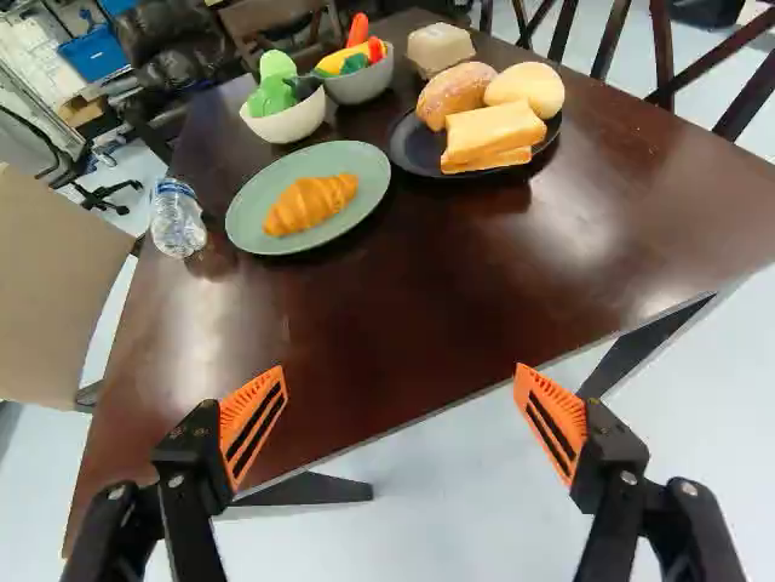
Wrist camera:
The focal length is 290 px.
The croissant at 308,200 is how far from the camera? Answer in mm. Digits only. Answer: 376
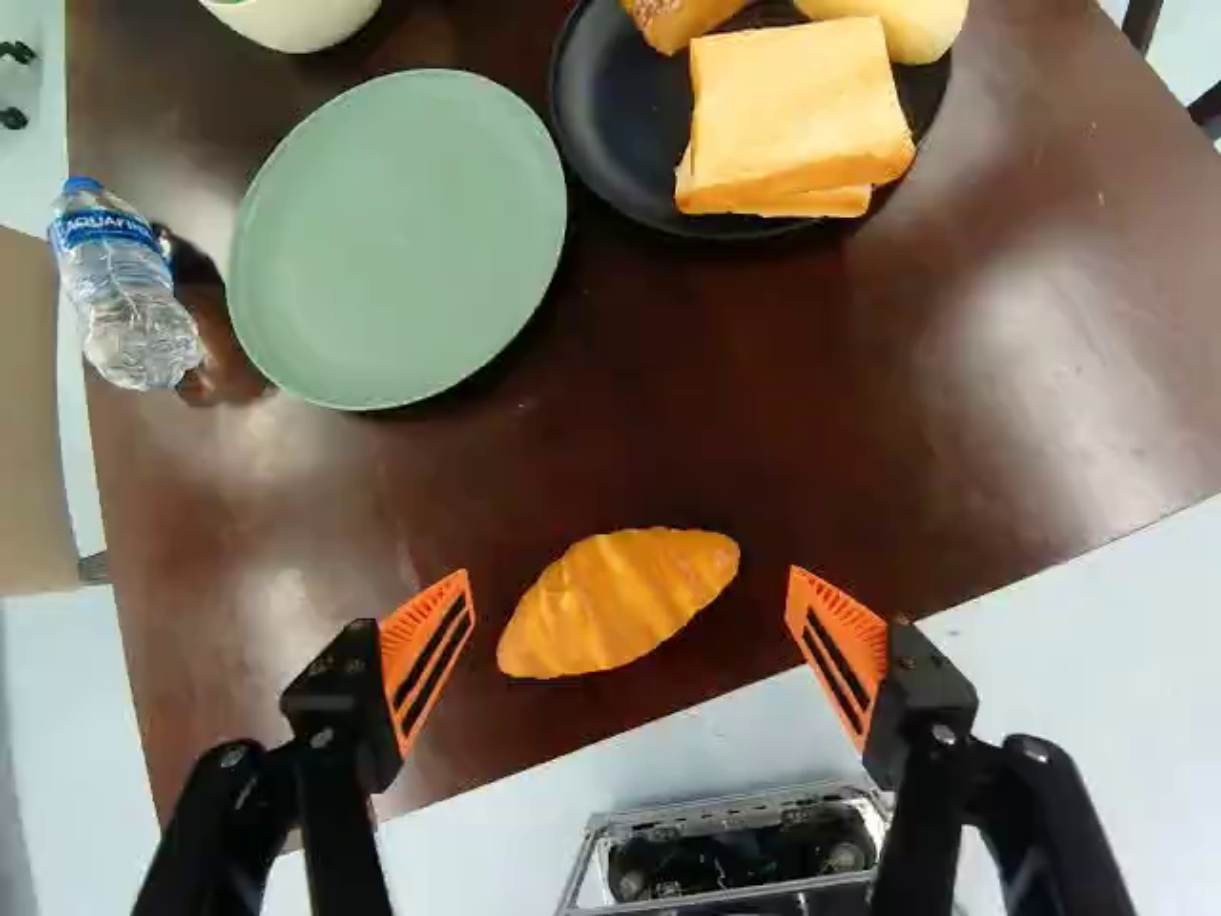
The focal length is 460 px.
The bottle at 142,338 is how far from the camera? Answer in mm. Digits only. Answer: 299
